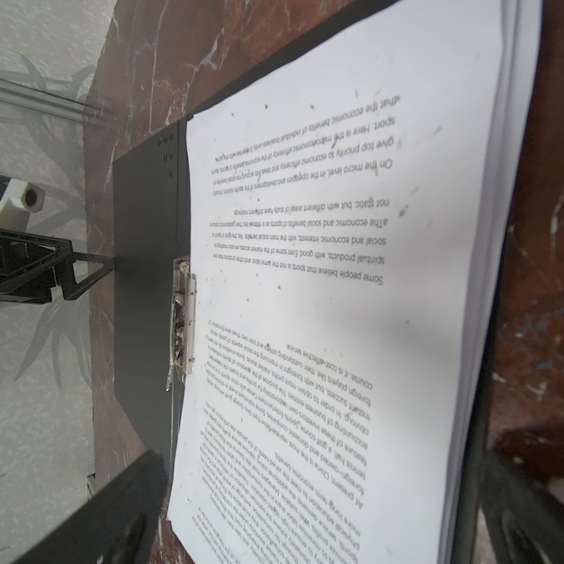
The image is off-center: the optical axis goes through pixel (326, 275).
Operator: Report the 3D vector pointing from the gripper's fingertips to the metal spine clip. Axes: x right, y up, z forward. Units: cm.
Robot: [-10.6, 5.5, 16.2]
